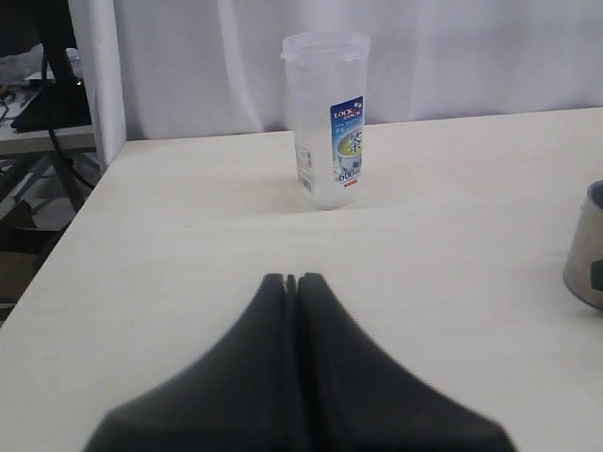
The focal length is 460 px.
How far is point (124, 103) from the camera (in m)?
0.66
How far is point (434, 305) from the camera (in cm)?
36.9
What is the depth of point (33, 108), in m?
0.81
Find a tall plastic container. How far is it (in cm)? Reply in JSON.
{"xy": [325, 61], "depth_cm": 40.8}
